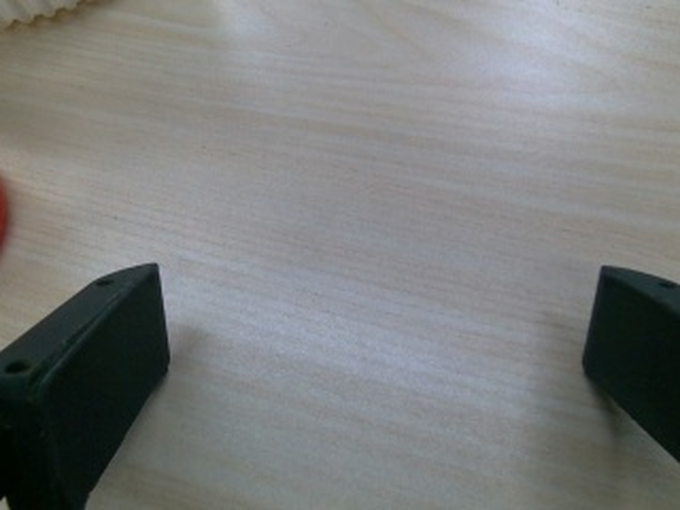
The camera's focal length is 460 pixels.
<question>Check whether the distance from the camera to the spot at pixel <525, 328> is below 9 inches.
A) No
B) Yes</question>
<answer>B)</answer>
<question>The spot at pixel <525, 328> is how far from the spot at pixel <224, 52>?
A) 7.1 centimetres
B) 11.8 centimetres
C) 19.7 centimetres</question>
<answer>B)</answer>
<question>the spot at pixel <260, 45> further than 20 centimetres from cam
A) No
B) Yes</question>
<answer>A)</answer>
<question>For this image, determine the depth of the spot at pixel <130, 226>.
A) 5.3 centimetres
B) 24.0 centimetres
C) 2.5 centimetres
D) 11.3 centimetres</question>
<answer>D)</answer>
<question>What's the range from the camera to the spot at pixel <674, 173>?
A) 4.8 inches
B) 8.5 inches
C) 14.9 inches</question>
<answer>A)</answer>
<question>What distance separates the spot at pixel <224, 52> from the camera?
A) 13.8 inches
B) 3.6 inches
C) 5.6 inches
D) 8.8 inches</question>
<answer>C)</answer>
